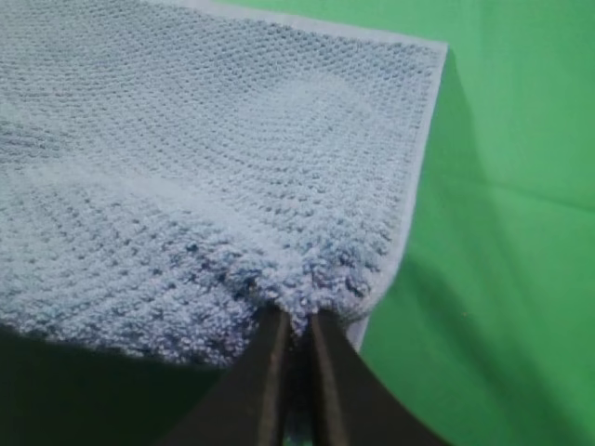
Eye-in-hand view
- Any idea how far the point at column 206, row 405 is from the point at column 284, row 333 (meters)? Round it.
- 0.03 metres.
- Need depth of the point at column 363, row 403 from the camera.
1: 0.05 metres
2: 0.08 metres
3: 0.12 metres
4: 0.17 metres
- 2: 0.08 metres
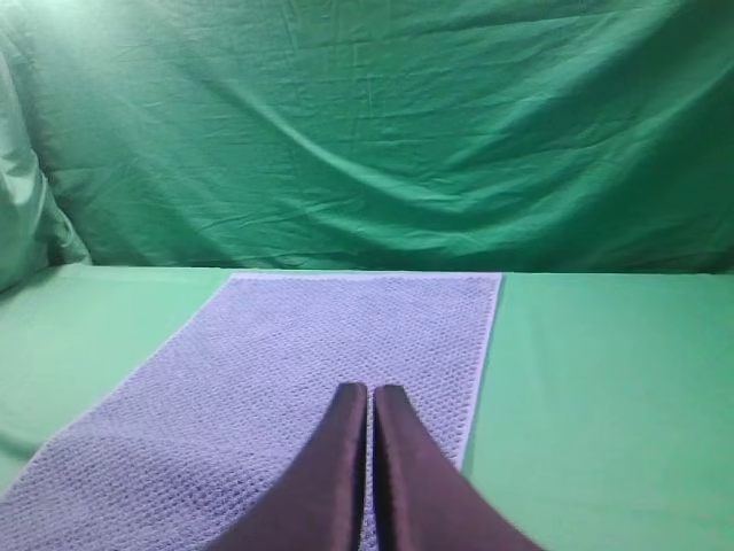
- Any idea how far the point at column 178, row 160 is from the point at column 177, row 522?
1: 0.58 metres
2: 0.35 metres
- 1: 0.58 metres
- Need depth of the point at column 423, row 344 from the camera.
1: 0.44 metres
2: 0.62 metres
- 2: 0.62 metres
